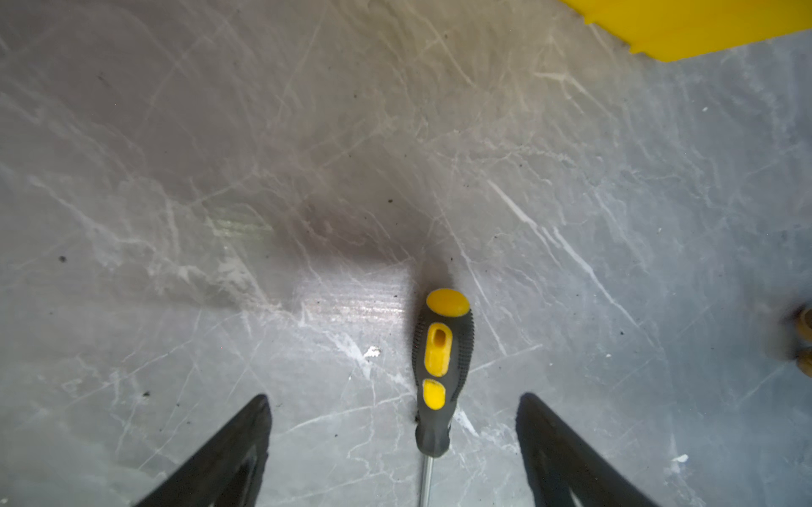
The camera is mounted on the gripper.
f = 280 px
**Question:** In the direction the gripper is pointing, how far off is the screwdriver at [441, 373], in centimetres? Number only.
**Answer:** 2.3

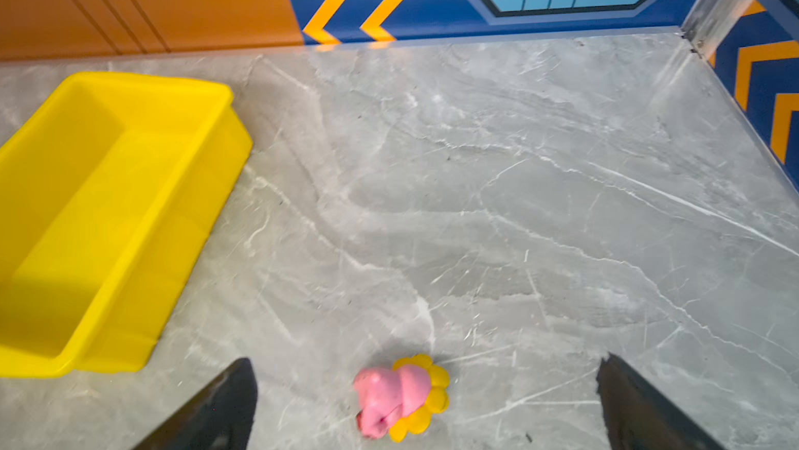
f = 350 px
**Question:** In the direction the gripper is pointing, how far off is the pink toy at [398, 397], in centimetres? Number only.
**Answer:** 8.5

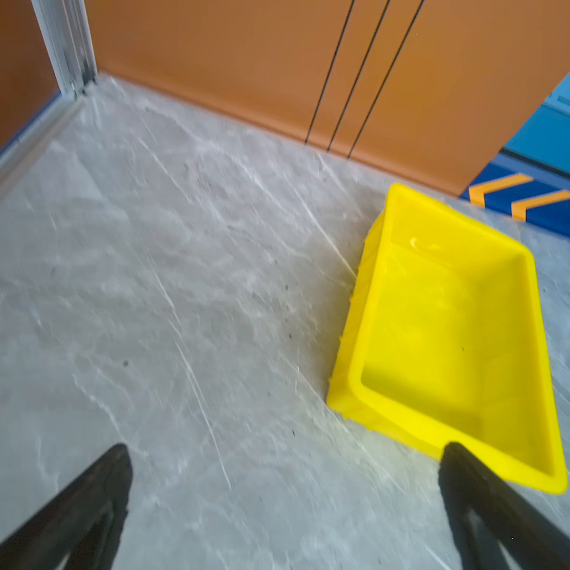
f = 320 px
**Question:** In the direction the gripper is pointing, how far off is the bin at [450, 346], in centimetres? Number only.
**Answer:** 22.4

